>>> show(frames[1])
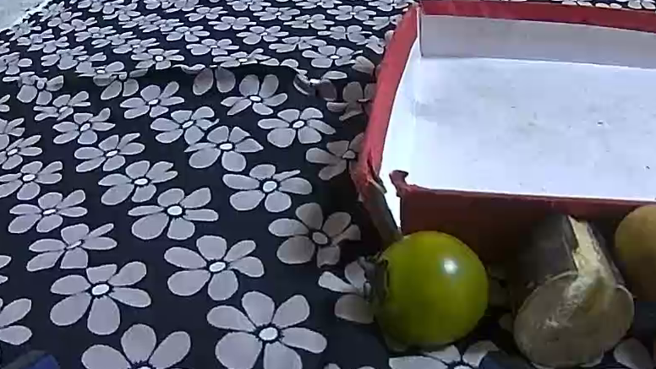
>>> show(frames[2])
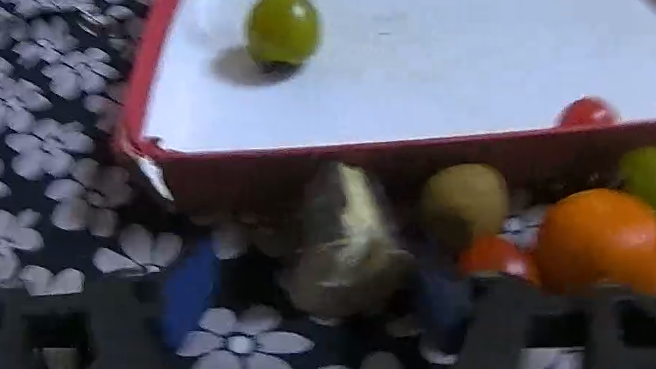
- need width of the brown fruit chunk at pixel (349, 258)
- 3.0cm
